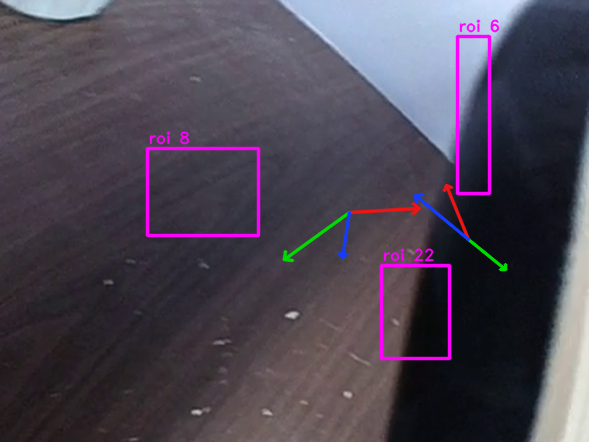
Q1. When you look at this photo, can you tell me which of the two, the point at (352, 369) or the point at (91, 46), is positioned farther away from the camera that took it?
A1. the point at (91, 46)

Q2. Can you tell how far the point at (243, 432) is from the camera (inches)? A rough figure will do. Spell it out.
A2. eleven inches

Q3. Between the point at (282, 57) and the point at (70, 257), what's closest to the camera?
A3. the point at (70, 257)

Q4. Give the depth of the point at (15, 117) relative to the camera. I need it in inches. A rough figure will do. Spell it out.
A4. thirteen inches

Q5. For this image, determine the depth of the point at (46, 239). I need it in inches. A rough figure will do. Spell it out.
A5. twelve inches

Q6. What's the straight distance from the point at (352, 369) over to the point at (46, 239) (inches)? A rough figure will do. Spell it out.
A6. eight inches

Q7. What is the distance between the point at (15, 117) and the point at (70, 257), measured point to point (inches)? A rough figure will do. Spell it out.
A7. five inches

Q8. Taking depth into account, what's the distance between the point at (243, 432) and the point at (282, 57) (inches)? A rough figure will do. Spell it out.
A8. sixteen inches

